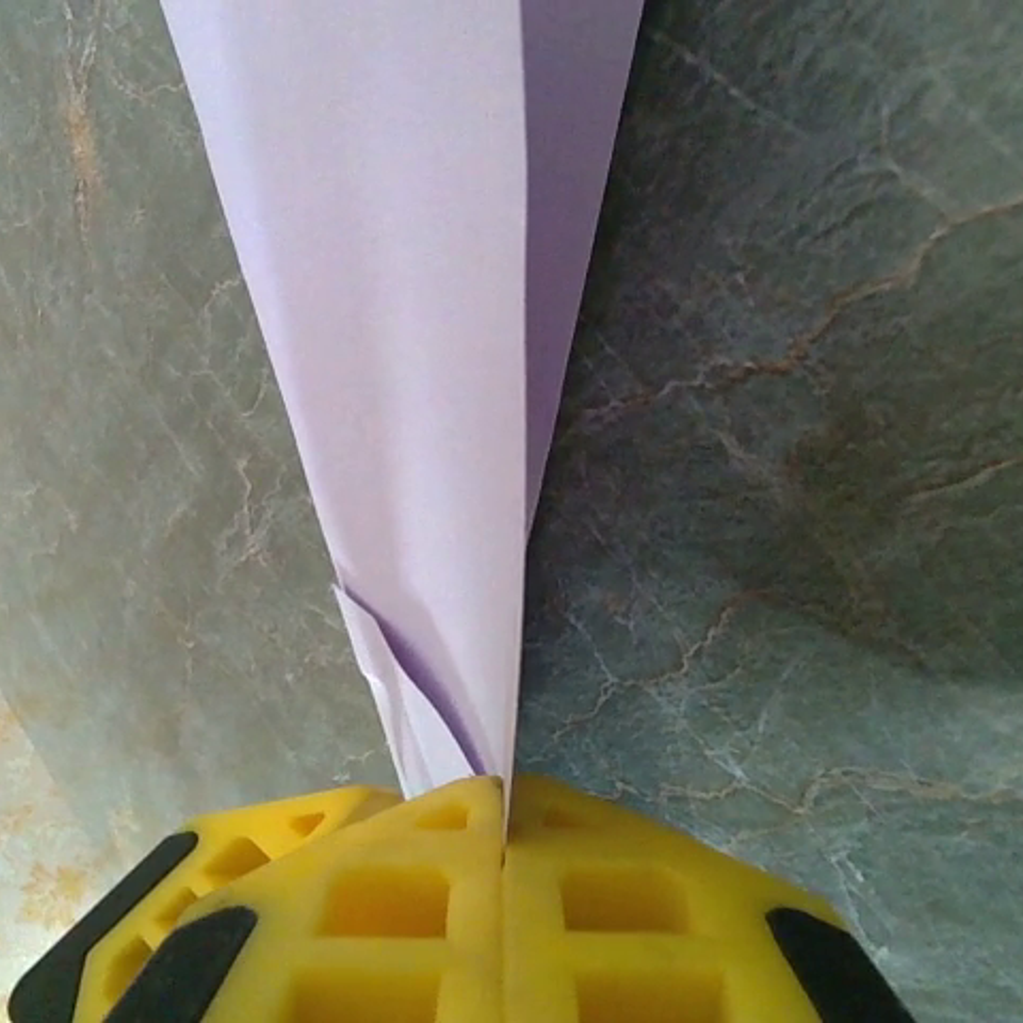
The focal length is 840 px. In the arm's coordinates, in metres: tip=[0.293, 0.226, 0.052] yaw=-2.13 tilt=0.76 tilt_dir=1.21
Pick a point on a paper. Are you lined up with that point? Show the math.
Paper: at (395, 203)
Spot straight below the gripper: (685, 658)
Offset right in the picture ≈ -0.049 m
Offset up in the picture ≈ 0.053 m
Picture right, in the arm's axes = (cos(yaw), sin(yaw)) = (cos(-2.13), sin(-2.13)) = (-0.531, -0.848)
Picture up, in the arm's axes = (-sin(yaw), cos(yaw)) = (0.848, -0.531)
Move = offset right * picture right + offset up * picture up = -0.049 * (-0.531, -0.848) + 0.053 * (0.848, -0.531) = (0.071, 0.013) m
Target = tip + move = (0.293, 0.226) + (0.071, 0.013) = (0.364, 0.239) m
Length of the move = sqrt(0.071^2 + 0.013^2) = 0.072 m
Lined up (within 0.02 m)? 0.072 >= 0.02, so no
